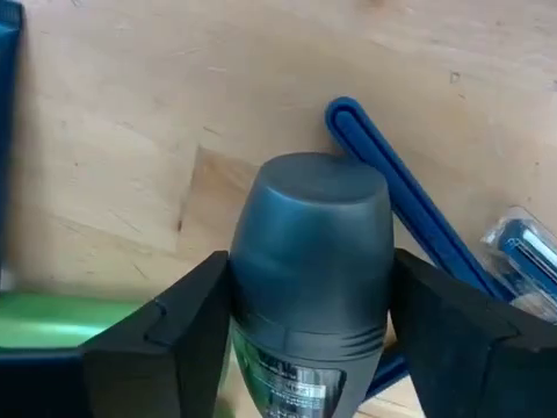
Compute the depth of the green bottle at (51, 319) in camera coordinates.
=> 13.4 centimetres
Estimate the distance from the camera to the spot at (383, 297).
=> 9.2 centimetres
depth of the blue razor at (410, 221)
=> 10.9 centimetres
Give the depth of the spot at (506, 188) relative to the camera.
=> 10.8 centimetres
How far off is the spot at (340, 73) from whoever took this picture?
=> 9.9 centimetres
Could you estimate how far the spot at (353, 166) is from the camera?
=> 9.9 centimetres
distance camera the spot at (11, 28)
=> 10.3 centimetres
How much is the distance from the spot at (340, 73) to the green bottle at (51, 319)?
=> 12.7 centimetres
